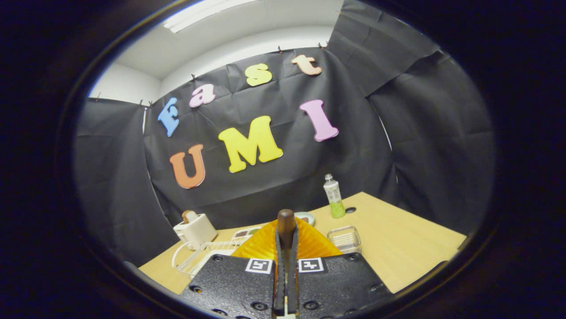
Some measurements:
- the spot at <351, 112> depth value: 83.6 cm
- farther of the spot at <375, 99> and the green-and-white bottle @ <334, 196>: the spot at <375, 99>
- nearest to cam (the white toaster @ <194, 229>|the thin brown spoon handle @ <286, 221>): the thin brown spoon handle
- depth of the spot at <222, 152>: 82.0 cm
